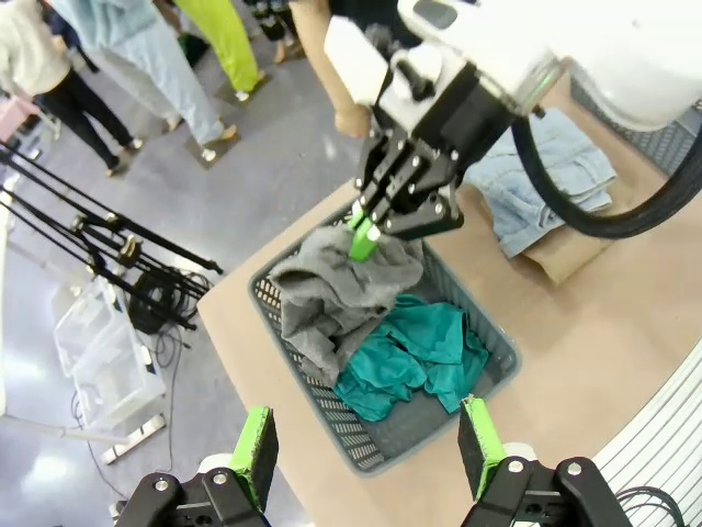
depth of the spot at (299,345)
Roughly 46.5 centimeters.
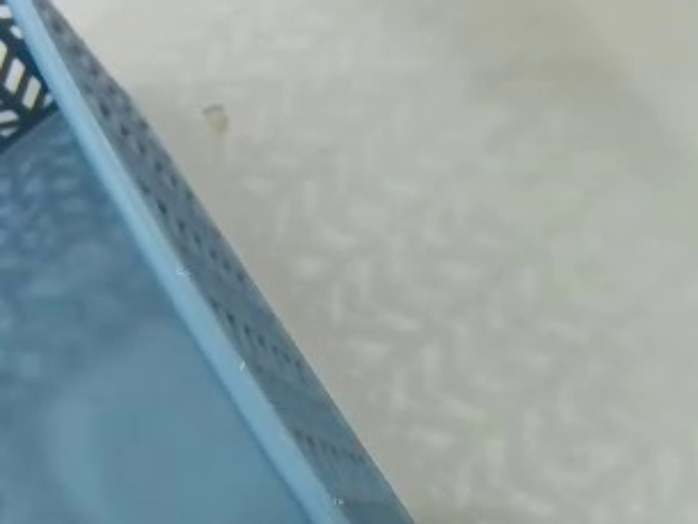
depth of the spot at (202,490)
Roughly 25.7 centimeters.
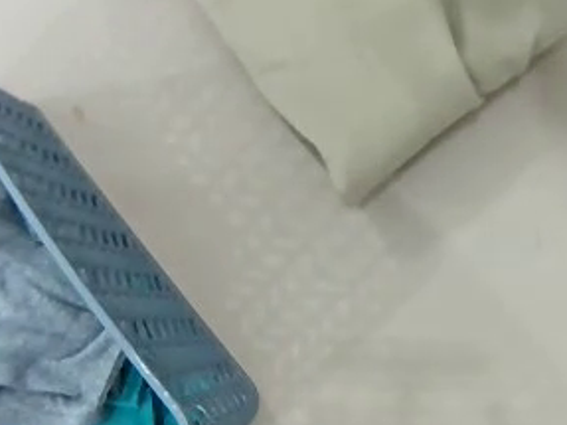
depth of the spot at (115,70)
Roughly 48.0 centimeters.
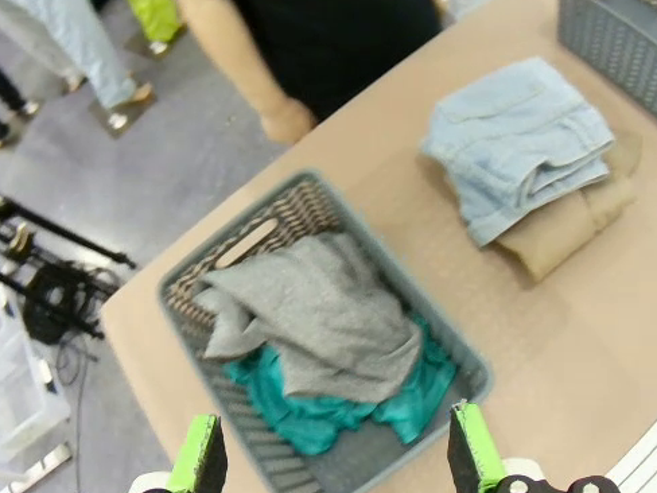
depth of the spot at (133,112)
Roughly 212.9 centimeters.
